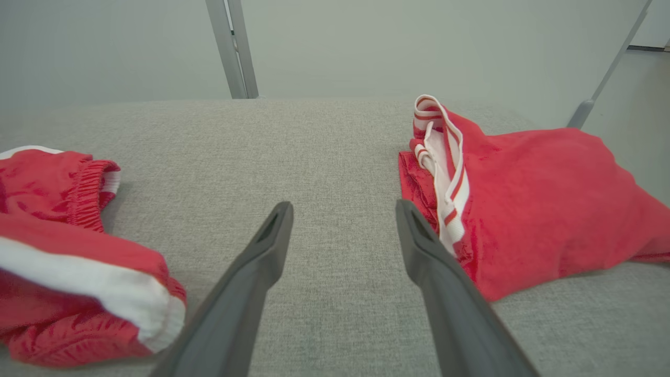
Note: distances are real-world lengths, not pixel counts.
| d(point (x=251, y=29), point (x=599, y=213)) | 69.6 cm |
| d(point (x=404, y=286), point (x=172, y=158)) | 23.8 cm |
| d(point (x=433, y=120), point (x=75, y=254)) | 24.3 cm |
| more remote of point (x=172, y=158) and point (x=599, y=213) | point (x=172, y=158) |
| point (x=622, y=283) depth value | 16.0 cm |
